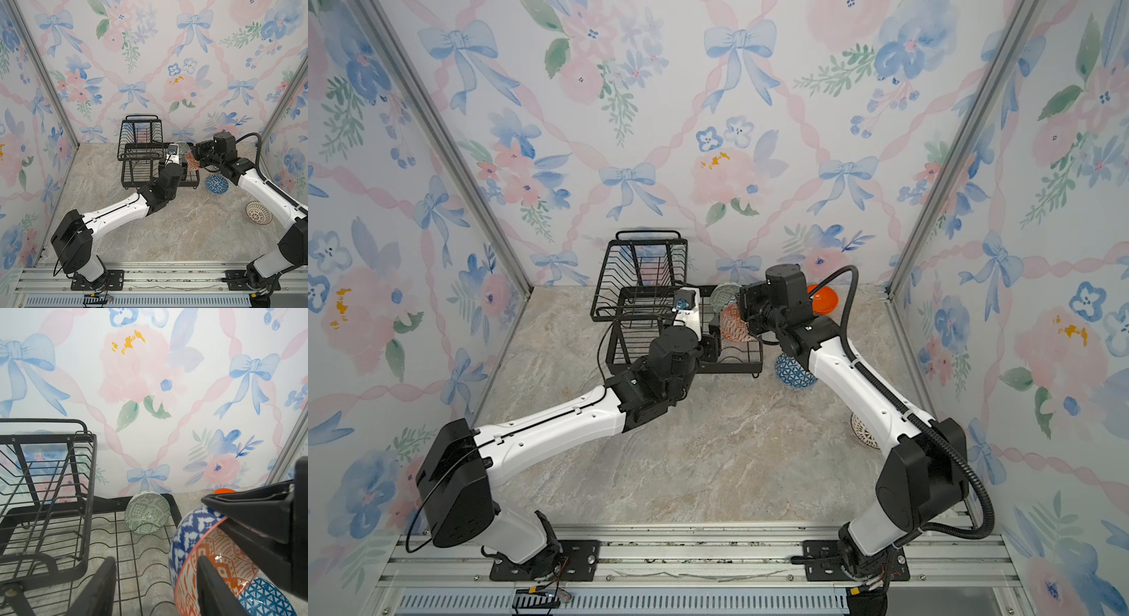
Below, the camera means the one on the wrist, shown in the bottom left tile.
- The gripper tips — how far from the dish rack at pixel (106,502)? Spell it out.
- thirty-nine centimetres
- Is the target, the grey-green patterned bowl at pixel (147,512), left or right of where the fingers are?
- left
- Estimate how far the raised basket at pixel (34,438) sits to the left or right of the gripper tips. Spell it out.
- twenty-three centimetres to the left
